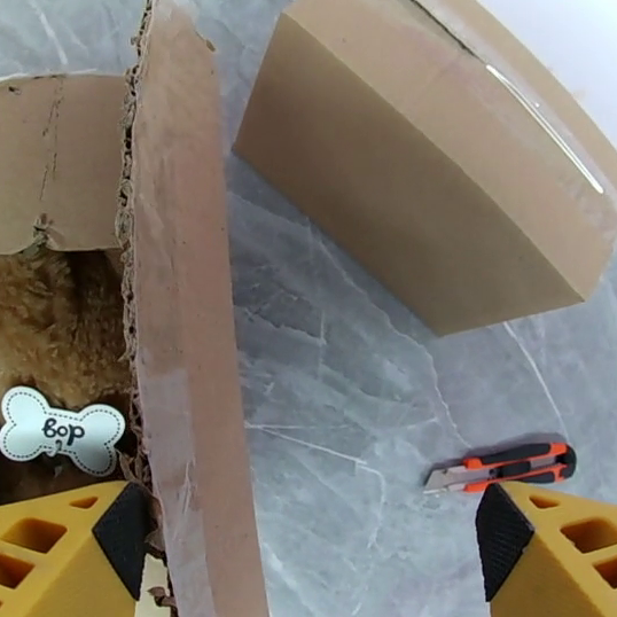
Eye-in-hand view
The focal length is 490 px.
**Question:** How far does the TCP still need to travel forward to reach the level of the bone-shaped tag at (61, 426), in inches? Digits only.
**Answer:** 2.2

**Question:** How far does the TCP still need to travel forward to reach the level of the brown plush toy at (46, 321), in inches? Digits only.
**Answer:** 2.9

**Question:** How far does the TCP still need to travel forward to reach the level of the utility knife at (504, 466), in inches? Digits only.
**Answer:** 7.5

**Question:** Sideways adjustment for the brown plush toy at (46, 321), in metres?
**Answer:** left: 0.099

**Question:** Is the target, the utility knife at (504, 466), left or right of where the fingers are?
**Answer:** right

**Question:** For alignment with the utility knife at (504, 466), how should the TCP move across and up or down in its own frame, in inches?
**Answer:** right: 6.5, down: 9.2

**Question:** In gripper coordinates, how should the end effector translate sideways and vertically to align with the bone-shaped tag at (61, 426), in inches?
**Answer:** left: 3.8, down: 1.6

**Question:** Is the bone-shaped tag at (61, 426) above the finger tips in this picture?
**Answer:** yes

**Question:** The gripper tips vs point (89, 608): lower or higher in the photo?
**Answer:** higher

